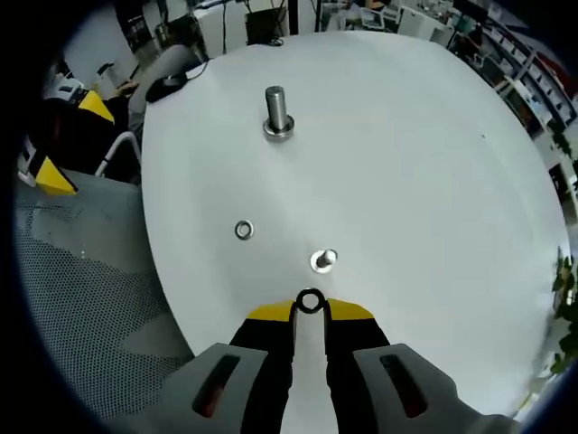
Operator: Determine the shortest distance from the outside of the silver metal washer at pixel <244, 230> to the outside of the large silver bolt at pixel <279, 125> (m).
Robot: 0.10 m
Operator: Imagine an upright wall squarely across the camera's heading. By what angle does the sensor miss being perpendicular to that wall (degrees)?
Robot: 18°
